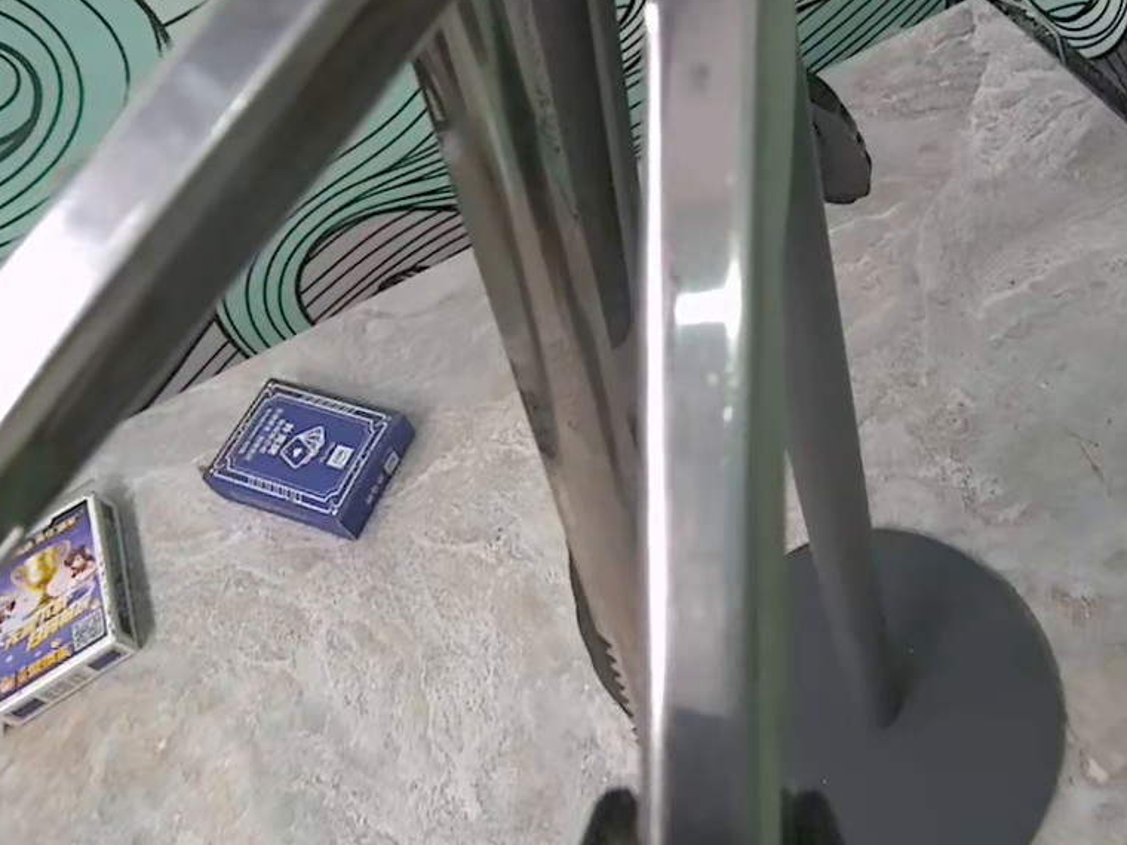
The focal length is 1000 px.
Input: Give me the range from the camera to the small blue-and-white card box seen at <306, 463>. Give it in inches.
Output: Roughly 20 inches.
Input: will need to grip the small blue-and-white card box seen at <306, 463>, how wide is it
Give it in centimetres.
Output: Roughly 6 centimetres.
